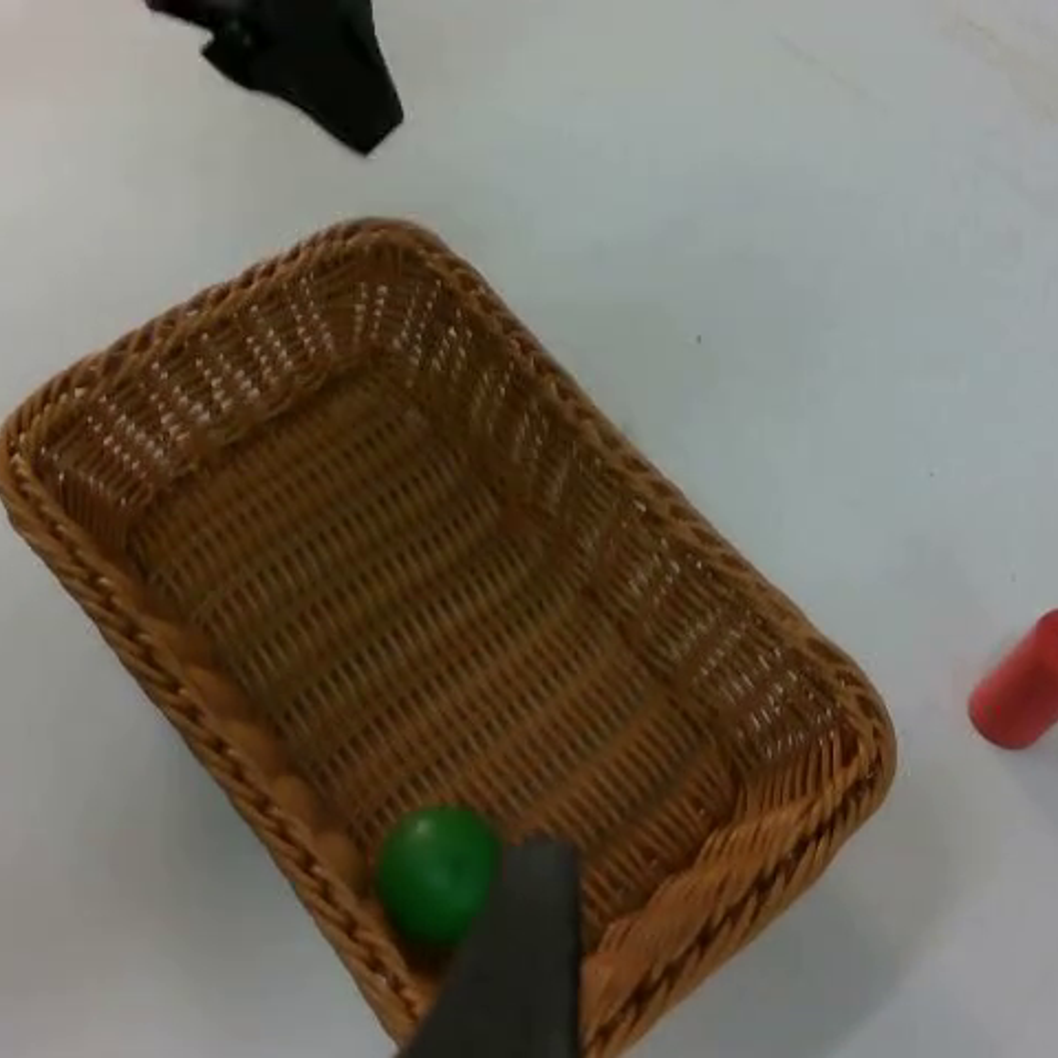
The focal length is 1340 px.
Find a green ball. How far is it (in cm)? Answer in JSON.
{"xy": [441, 854], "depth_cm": 41.6}
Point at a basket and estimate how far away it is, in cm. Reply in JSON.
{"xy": [366, 545], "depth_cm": 51.9}
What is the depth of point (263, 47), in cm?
40.7
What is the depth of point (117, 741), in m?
0.481
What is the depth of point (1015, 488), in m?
0.567
